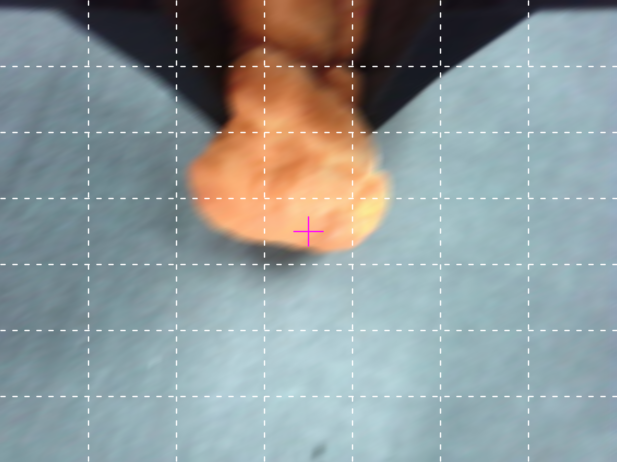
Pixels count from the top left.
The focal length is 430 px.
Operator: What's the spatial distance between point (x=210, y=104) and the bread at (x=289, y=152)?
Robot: That's roughly 0.020 metres.
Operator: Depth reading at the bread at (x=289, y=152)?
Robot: 0.099 metres from the camera.
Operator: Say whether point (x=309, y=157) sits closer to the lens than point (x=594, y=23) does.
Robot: yes
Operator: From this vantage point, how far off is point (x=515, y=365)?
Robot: Looks like 0.158 metres.
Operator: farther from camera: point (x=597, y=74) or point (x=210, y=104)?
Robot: It would be point (x=597, y=74).
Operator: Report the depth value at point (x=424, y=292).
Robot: That's 0.153 metres.
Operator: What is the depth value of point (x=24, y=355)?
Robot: Approximately 0.139 metres.
